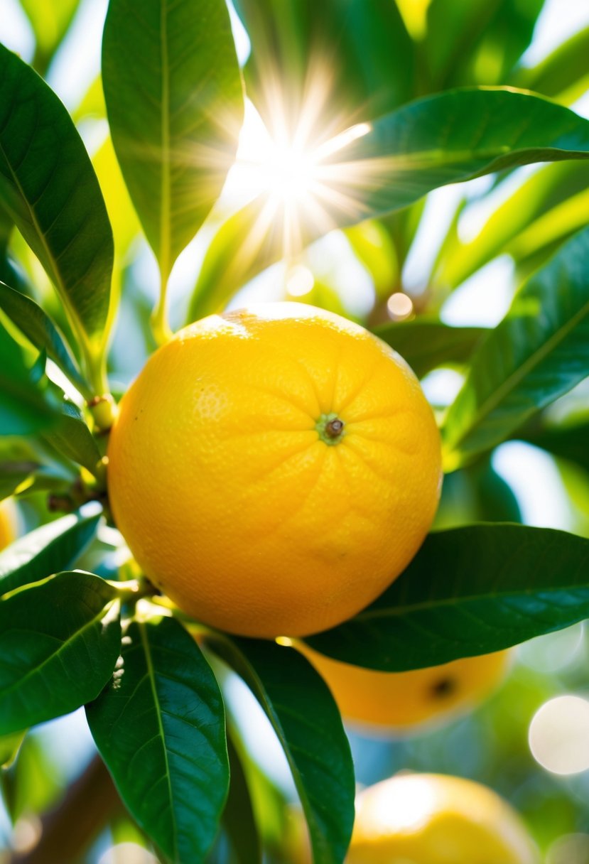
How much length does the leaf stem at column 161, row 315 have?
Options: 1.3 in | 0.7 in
0.7 in
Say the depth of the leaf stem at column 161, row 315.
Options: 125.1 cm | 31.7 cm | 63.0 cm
31.7 cm
